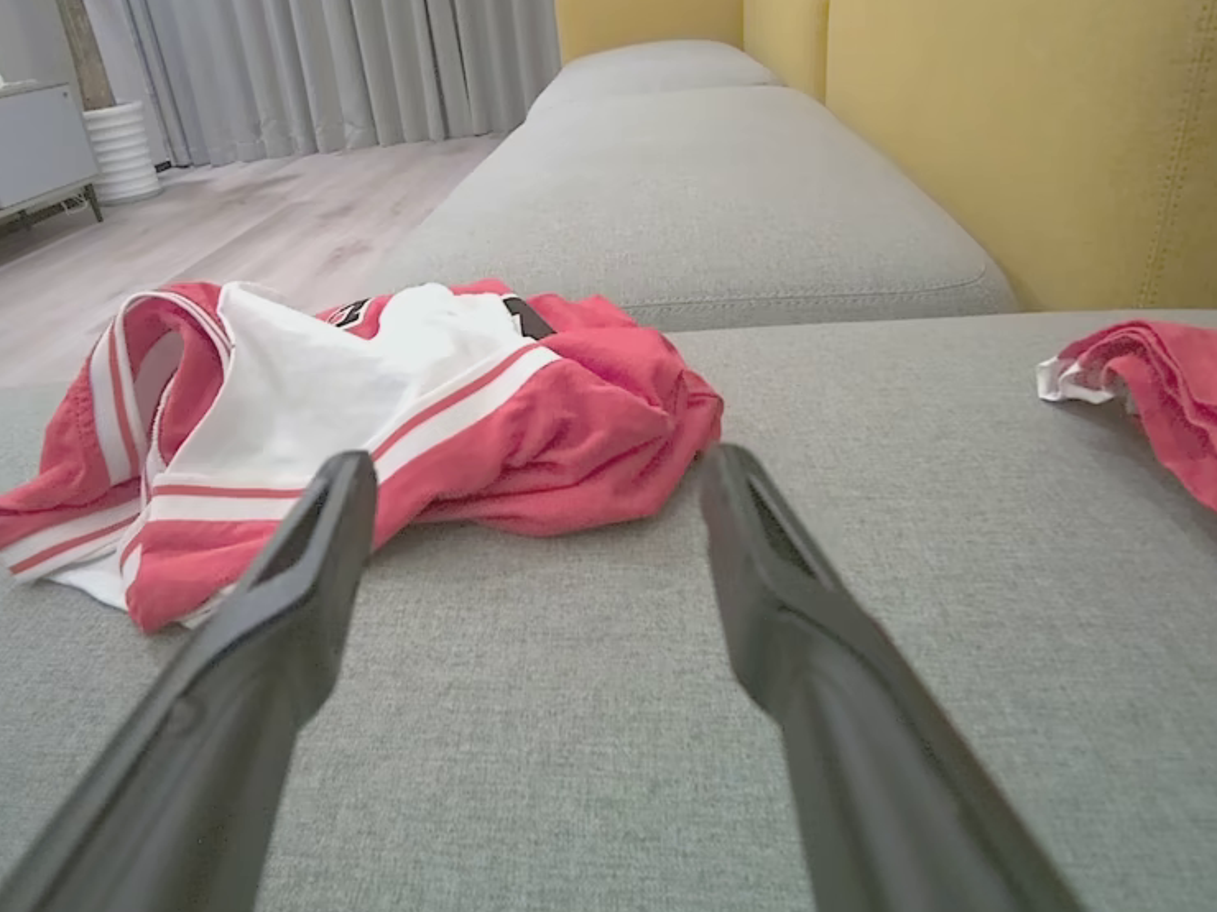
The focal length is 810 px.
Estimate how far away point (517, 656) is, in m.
0.23
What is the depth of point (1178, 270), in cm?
52.6
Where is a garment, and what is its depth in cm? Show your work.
Location: (530, 411)
Edges: (6, 493), (666, 341)
Span in pixels = √((666 − 6)² + (493 − 341)²) = 677 px
Real span ≈ 24.5 cm
Depth = focal length × real span ÷ span in pixels = 810 × 24.5 ÷ 677 = 29.3 cm
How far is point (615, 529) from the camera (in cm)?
27.6
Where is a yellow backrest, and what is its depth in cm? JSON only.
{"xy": [1203, 53], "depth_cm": 47.4}
